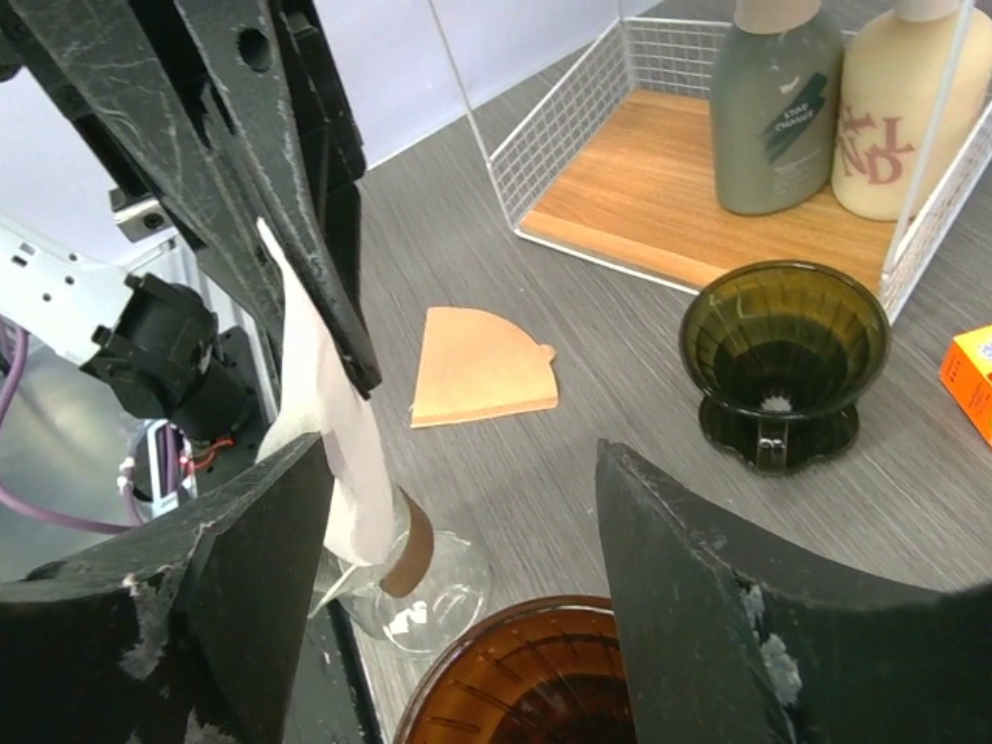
forward reach from the gripper tips to the dark green dripper: 20 cm
the dark green dripper lateral side vs the fingertips: right
required lateral move for the filter: left
